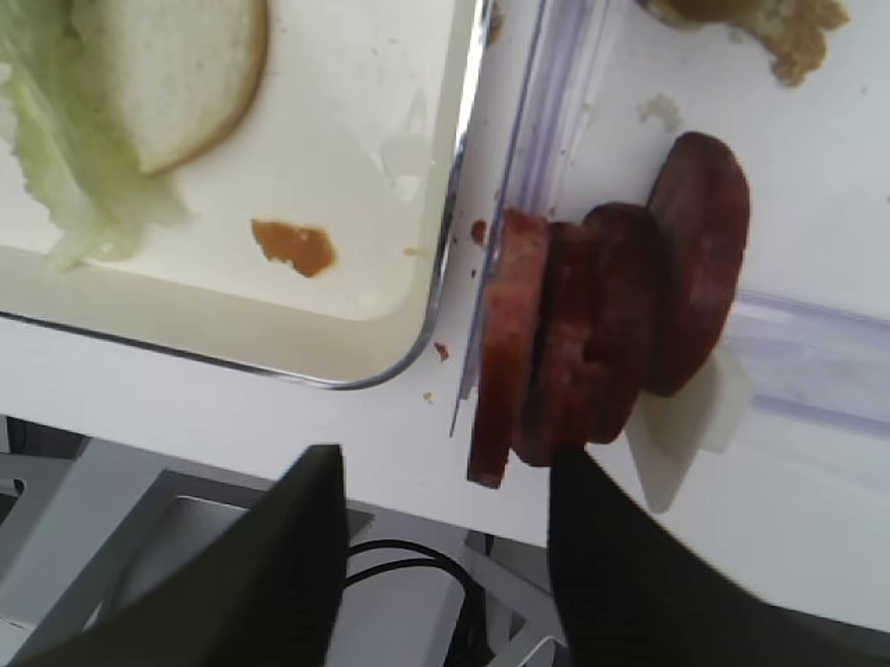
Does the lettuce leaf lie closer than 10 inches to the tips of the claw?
Yes
